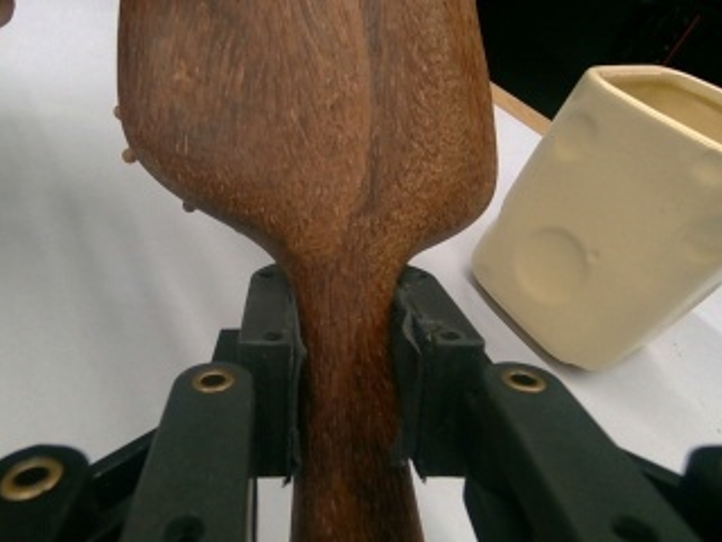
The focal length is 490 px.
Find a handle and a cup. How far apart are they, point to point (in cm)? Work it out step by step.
Handle: pixel (344, 373), depth ≈ 8.4 cm
Cup: pixel (612, 226), depth ≈ 18.2 cm
Gap across the image ≈ 11.5 cm
Depth gap = 18.2 - 8.4 = 9.8 cm
Straight-line distance = √(gap across the image² + depth gap²) = √(11.5² + 9.8²) = 15.1 cm
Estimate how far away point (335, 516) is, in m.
0.08
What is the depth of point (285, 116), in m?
0.09
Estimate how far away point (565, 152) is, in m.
0.19
